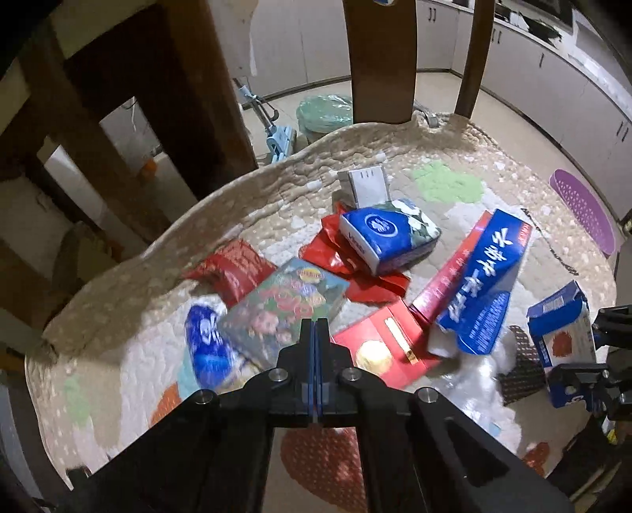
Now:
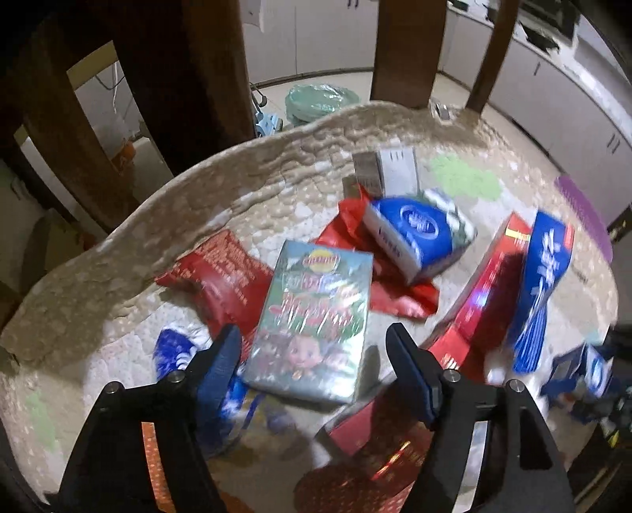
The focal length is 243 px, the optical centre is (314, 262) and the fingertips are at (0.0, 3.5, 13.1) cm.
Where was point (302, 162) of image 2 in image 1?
[296, 183]
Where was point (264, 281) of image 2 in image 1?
[268, 273]
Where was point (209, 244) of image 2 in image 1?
[227, 247]
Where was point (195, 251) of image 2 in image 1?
[217, 253]
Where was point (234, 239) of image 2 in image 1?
[246, 244]
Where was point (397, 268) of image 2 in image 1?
[365, 263]
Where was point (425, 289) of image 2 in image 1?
[395, 279]
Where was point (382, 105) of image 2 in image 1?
[364, 126]
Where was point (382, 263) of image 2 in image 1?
[355, 261]
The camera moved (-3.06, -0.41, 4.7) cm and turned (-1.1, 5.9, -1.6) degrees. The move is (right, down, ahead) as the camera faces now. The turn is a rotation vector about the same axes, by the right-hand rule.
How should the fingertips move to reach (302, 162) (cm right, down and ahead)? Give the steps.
Match in image 1: (296, 183)
Lens distortion: small
Without the rotation = (296, 183) rotated by (1.1, -5.9, 1.6) degrees = (273, 176)
Disparity in x = 273 - 302 = -29 px
Pixels from centre = 273 - 314 = -41 px
Depth = (focal length * move right - pixels from centre * move ahead) / disparity = (243 * (-3.06) - (-41) * 4.7) / (-29) = (-743.58 - (-192.7)) / (-29) = -550.88 / (-29) = 19.0 cm
Right of the camera ≈ -1.0 cm
Down from the camera ≈ -8.3 cm
From the fingertips = (right, down, depth) - fingertips = (-1.0, -8.3, 19.0) - (0.0, 3.5, 13.1) = (-1.0, -11.8, 5.9) cm
Between the fingers? no
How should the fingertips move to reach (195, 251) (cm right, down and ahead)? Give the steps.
Match in image 1: (217, 253)
Lens distortion: too large to triangulate
Depth ≈ 14.3 cm
Right of the camera ≈ -7.7 cm
Down from the camera ≈ -0.7 cm
From the fingertips = (right, down, depth) - fingertips = (-7.7, -0.7, 14.3) - (0.0, 3.5, 13.1) = (-7.7, -4.2, 1.2) cm
Between the fingers? no
